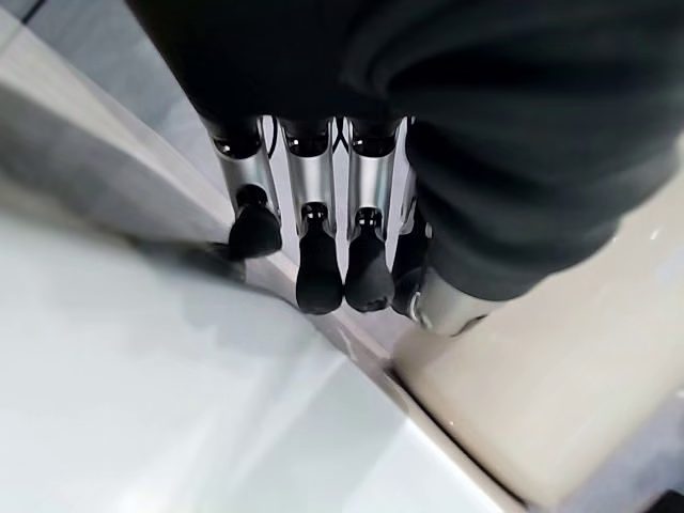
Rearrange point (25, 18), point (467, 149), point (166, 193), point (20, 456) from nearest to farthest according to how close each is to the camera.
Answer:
point (20, 456)
point (467, 149)
point (166, 193)
point (25, 18)

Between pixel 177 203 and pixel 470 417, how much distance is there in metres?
0.15

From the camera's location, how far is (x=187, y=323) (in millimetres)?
72

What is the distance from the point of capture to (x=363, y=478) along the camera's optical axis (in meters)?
0.08

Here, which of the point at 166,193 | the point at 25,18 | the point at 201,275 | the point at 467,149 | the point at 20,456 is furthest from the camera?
the point at 25,18

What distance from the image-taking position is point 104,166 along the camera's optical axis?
100 mm

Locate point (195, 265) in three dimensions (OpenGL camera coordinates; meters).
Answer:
(-0.045, 0.003, -0.096)

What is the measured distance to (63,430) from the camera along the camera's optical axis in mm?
40

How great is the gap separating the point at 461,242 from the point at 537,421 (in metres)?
0.11

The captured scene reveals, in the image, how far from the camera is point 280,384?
82 millimetres

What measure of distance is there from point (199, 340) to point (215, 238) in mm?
67

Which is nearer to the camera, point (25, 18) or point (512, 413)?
point (512, 413)

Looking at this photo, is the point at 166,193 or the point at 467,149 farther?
the point at 166,193

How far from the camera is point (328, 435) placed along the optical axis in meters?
0.08

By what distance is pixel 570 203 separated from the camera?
0.175ft

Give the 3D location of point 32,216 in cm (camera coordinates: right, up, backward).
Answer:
(-5.8, 1.1, -6.0)

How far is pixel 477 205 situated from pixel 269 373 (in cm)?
6.1

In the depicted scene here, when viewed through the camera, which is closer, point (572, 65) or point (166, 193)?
point (572, 65)

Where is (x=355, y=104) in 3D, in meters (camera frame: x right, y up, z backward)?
(0.001, 0.032, -0.063)

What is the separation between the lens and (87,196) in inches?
3.10

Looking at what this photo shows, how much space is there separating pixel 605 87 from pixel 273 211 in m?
0.11

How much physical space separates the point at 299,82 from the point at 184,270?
0.185 feet

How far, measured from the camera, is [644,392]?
0.14 metres
